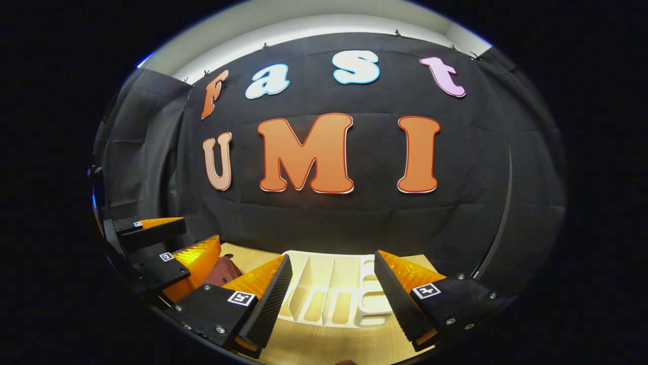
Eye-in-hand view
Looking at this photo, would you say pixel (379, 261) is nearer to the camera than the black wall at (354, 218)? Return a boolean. True
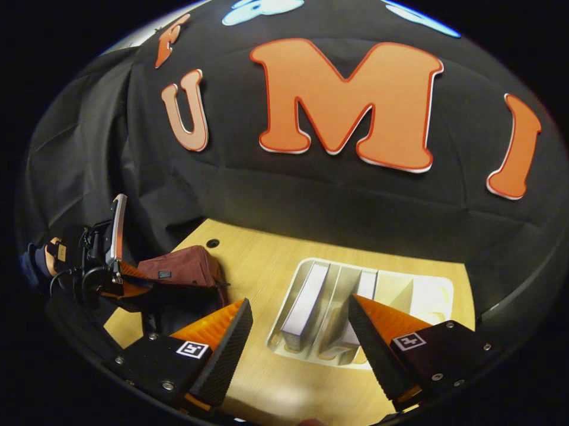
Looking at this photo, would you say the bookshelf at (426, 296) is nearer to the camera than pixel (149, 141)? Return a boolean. True
